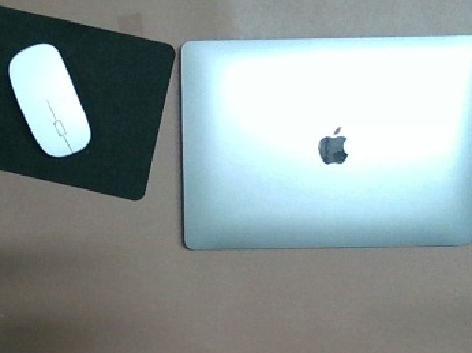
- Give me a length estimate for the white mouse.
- About 4.4 inches.
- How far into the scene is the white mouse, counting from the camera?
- I'd say 20.4 inches.
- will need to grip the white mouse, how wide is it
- Something like 2.2 inches.
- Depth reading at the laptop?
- Depth: 21.1 inches.
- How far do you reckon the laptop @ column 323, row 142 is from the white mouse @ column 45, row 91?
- That's roughly 11.1 inches.
